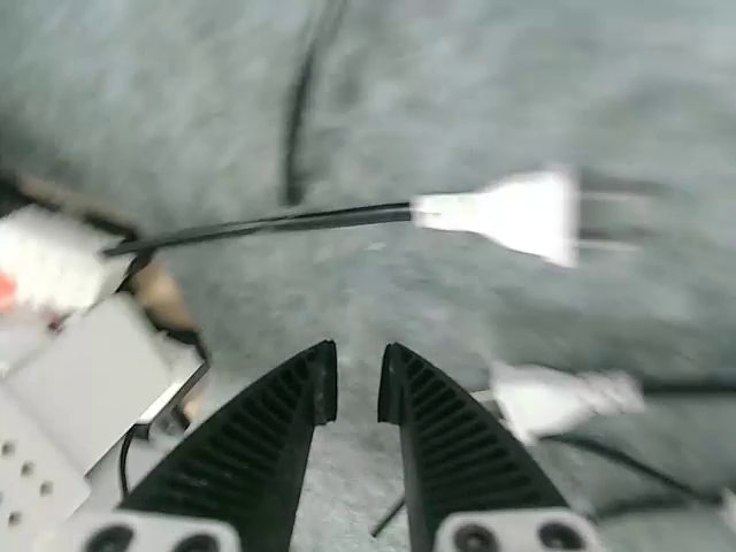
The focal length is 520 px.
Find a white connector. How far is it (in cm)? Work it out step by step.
Position in the image: (524, 212)
Edge pixels: (411, 211), (577, 217)
Size in the image = √((577 - 411)² + (217 - 211)²) = 166 px
Physical size ≈ 4.5 cm
Distance = focal length × physical size / size in the image = 520 × 4.5 / 166 = 14.1 cm
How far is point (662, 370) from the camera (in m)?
0.156
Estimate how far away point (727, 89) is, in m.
0.113
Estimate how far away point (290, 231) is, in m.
0.175
